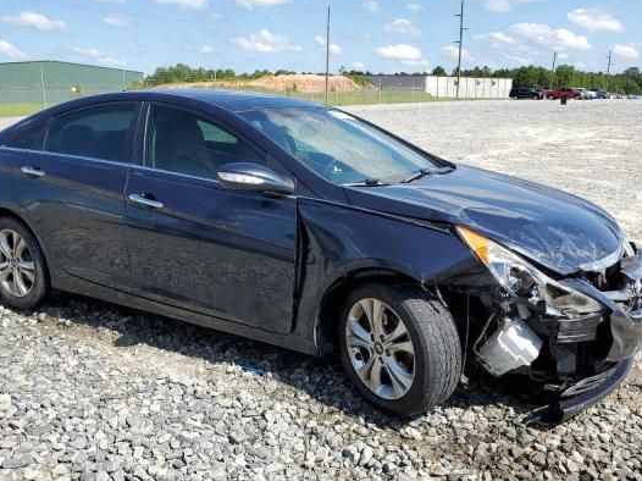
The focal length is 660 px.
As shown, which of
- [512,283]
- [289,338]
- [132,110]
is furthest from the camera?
[132,110]

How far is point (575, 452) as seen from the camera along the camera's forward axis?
3197 millimetres

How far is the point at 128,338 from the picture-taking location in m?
4.55

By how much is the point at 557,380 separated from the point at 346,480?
1.17 metres

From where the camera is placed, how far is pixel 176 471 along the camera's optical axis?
3.02 m

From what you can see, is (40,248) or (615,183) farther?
(615,183)

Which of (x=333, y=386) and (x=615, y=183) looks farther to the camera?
(x=615, y=183)

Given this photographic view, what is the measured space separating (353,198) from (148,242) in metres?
1.45

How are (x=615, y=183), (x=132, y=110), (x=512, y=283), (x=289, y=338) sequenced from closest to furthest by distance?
(x=512, y=283) < (x=289, y=338) < (x=132, y=110) < (x=615, y=183)

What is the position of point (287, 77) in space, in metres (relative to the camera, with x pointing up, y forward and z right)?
(19.31, 79.18, -4.00)

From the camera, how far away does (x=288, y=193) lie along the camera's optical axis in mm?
3650

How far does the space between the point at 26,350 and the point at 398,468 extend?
2643mm

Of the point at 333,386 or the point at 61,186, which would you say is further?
the point at 61,186

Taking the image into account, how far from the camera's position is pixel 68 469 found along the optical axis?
119 inches

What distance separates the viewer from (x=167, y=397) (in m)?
3.71

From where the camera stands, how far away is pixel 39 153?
4.82 metres

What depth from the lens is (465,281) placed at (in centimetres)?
318

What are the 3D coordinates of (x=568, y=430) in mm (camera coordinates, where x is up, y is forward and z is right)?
(-962, 3393, 1251)

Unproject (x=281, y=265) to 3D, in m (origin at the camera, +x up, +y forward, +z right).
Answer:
(-0.14, 3.67, -0.22)

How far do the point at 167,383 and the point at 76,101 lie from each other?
7.48 feet

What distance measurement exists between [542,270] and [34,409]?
2.75m

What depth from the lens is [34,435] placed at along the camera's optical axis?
3.29 meters

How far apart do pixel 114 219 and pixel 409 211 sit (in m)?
2.04
